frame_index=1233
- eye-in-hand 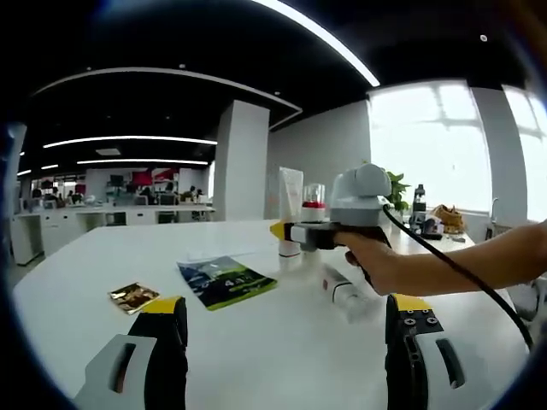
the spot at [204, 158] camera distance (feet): 14.8
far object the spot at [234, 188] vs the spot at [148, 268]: spot at [234, 188]
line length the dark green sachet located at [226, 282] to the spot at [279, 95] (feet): 9.9
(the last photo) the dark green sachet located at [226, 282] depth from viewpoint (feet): 0.8
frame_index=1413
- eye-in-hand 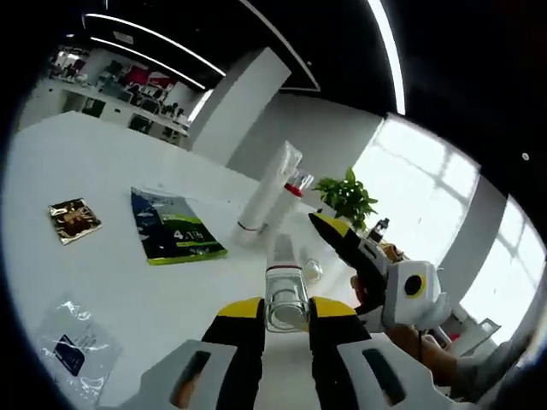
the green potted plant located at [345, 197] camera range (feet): 3.0
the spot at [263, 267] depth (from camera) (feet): 0.9
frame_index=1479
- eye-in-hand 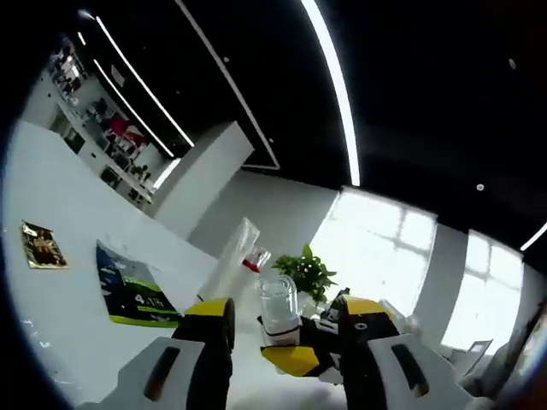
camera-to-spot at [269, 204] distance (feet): 9.8
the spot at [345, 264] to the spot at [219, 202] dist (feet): 8.1
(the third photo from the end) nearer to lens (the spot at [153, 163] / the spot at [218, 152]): spot at [218, 152]
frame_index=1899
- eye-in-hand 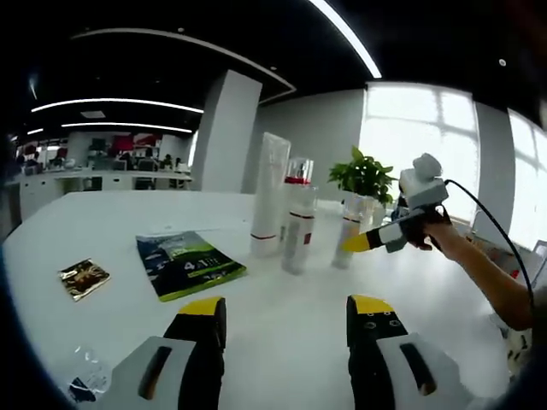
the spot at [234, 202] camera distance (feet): 2.4
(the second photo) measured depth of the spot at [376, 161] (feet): 7.0
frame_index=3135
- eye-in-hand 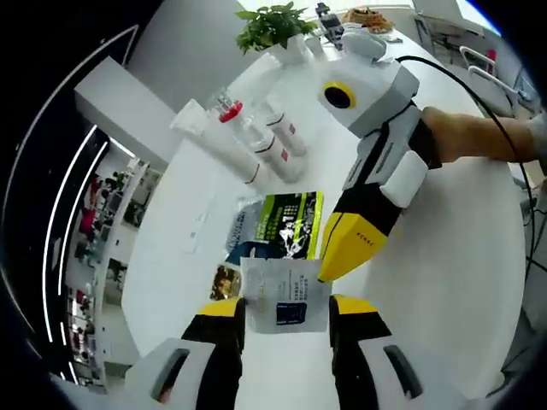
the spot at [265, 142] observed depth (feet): 0.7
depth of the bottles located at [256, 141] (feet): 0.7
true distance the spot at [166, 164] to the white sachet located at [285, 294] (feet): 7.8
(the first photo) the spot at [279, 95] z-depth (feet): 8.1
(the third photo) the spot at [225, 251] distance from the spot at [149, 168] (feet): 15.6
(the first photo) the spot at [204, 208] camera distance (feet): 7.8
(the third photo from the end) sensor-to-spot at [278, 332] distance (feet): 0.4
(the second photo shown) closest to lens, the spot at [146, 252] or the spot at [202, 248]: spot at [146, 252]
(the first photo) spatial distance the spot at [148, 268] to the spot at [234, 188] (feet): 7.7
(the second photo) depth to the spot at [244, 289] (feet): 0.7
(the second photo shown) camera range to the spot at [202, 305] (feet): 0.5
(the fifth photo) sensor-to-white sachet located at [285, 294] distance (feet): 0.3
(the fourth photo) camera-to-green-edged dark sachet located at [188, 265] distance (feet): 0.7
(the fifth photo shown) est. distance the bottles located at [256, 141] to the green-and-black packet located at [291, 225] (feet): 0.4
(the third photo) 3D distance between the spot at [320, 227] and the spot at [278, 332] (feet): 8.2
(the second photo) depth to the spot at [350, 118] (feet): 7.7
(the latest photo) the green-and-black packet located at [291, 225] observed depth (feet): 0.8
